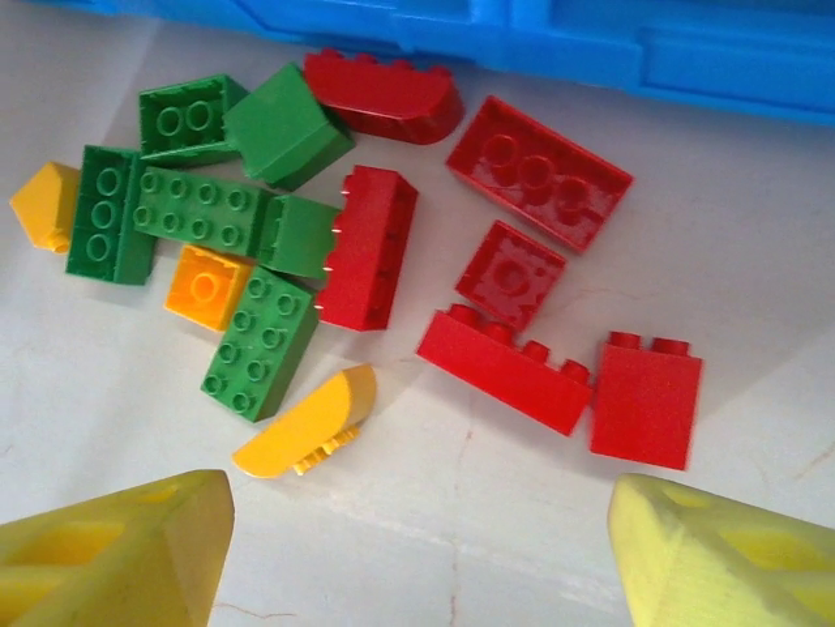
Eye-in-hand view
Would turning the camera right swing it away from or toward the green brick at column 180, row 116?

Away from.

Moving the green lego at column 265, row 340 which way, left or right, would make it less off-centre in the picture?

Right.

